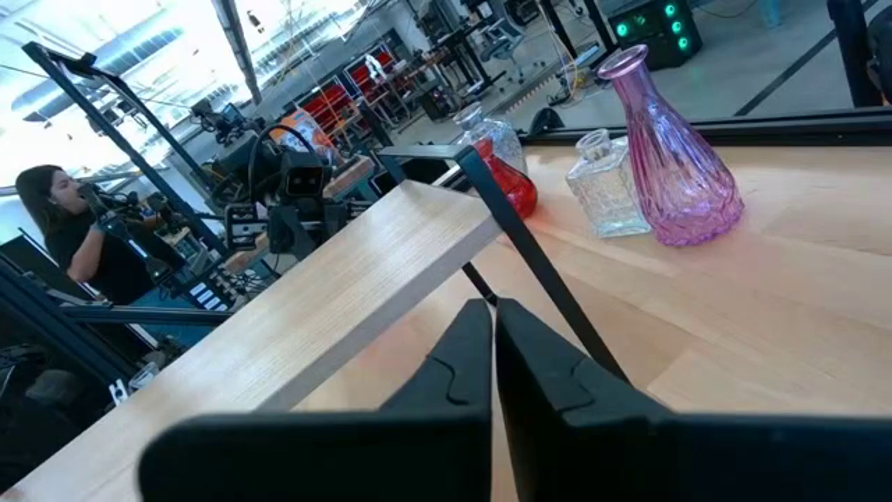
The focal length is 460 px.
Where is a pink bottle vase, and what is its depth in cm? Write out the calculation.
Location: (689, 195)
Endpoints: (633, 48), (704, 240)
Size in the image = sqrt((704 - 633)**2 + (240 - 48)**2) = 205 px
True size ~ 15.0 cm
Depth = focal length * true size / size in the image = 460 * 15.0 / 205 = 33.7 cm
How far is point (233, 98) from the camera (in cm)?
364.3
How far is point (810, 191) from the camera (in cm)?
31.6
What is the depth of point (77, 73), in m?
2.15
